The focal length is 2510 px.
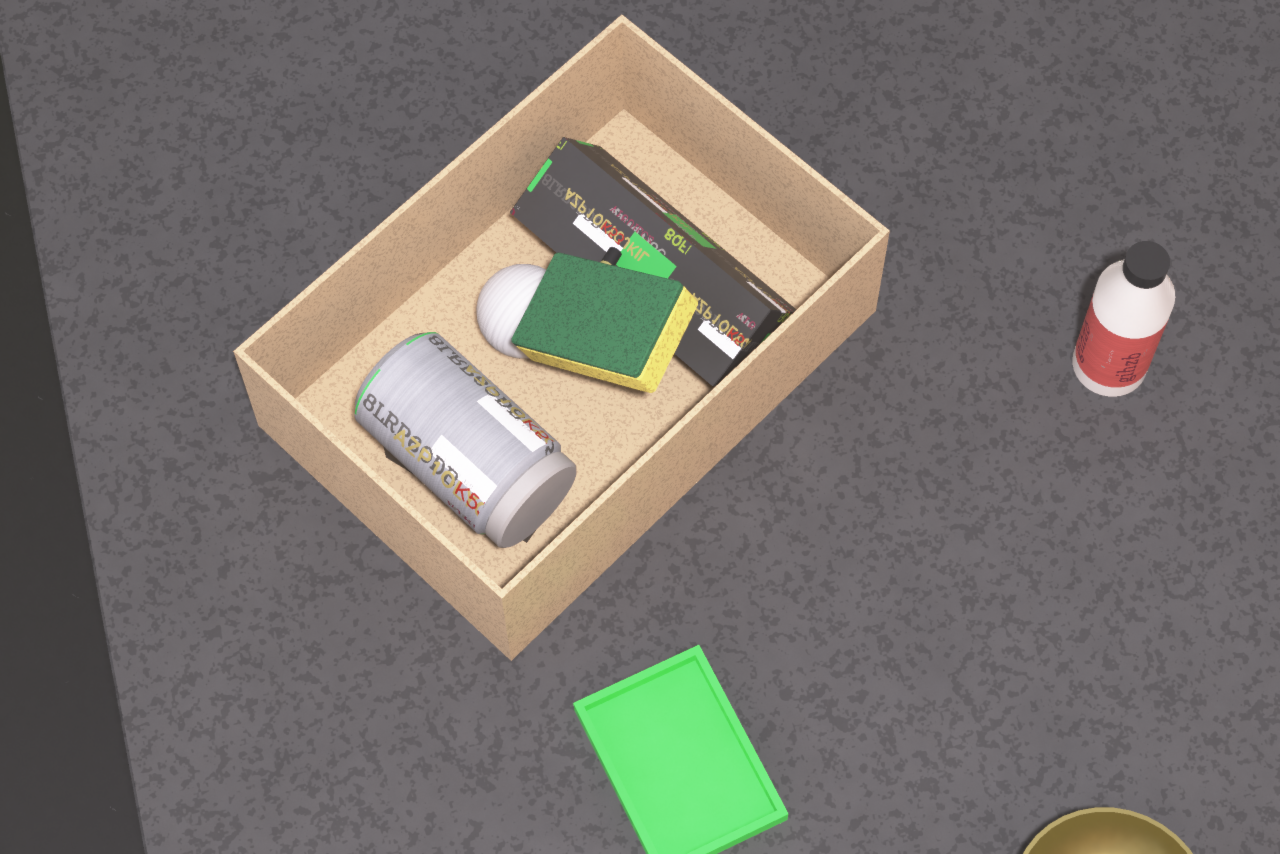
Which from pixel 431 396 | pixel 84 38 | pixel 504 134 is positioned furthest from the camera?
pixel 84 38

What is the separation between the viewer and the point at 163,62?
1.951 m

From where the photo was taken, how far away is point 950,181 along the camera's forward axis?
6.242 feet

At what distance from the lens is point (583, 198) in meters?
1.803

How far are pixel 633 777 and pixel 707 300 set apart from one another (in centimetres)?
33.7

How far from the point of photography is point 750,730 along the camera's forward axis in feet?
5.642

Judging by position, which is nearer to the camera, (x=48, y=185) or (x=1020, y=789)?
(x=1020, y=789)

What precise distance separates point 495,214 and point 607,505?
0.306 meters

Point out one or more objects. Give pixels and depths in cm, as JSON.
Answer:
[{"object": "tray", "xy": [680, 759], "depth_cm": 170.8}, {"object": "bottle", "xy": [1125, 321], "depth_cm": 172.6}]

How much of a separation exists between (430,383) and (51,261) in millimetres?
366

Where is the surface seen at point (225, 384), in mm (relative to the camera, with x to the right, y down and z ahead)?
(-303, -31, 1833)

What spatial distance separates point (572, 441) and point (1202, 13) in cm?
61.3

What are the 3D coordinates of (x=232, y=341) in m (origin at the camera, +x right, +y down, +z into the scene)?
(-0.300, -0.063, 1.848)

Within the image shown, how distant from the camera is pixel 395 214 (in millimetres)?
1755

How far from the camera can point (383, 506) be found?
1.701m

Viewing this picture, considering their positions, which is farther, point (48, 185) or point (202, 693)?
point (48, 185)

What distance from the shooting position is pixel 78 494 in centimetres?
253.6

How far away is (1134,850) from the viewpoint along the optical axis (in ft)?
5.474
